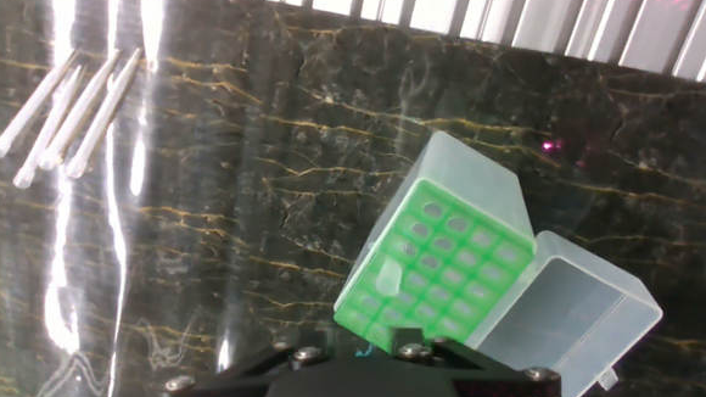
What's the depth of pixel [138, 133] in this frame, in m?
It's about 0.518 metres away.
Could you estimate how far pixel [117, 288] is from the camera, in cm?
Somewhere near 59.9 centimetres.
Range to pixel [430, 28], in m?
Its depth is about 0.425 metres.
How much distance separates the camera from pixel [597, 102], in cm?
About 41.8 centimetres from the camera.
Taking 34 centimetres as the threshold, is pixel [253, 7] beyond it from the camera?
yep
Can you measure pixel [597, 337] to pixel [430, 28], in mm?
Roughly 279 millimetres in a straight line.
